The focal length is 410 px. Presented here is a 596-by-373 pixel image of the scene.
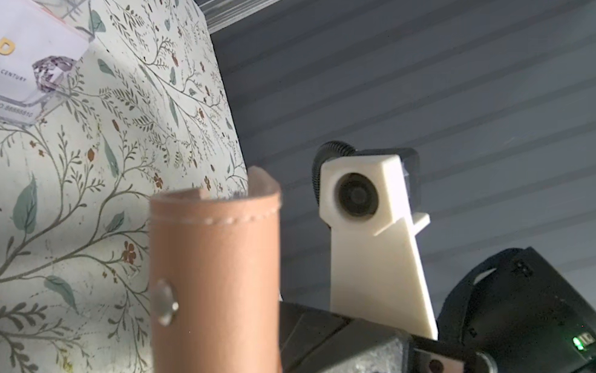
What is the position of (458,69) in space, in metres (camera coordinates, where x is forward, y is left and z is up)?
(0.717, -0.246, 0.175)

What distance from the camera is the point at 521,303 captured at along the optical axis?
0.240 meters

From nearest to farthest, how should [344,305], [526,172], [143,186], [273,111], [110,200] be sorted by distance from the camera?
[344,305]
[110,200]
[143,186]
[526,172]
[273,111]

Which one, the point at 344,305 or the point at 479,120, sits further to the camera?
the point at 479,120

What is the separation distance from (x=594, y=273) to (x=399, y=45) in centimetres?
42.0

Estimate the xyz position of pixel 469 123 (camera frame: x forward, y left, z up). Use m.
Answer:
(0.708, -0.257, 0.093)

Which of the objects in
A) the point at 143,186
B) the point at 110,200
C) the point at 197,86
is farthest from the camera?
the point at 197,86

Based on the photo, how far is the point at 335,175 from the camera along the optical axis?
20.0 cm

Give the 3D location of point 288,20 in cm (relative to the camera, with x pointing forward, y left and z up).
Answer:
(76.6, 2.5, 28.6)

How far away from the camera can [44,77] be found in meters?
0.188

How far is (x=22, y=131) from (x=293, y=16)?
0.641 metres

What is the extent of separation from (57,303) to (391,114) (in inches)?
24.51

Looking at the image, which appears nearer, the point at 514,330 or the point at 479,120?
the point at 514,330

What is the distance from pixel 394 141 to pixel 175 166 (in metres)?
0.430

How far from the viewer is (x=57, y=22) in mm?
174

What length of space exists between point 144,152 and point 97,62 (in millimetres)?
79

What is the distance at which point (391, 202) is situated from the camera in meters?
0.190

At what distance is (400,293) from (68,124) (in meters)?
0.215

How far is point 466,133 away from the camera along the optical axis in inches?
27.82

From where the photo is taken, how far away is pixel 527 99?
2.295 feet

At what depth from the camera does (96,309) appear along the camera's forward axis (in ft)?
0.717

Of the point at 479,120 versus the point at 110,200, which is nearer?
the point at 110,200

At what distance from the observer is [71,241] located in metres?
0.214
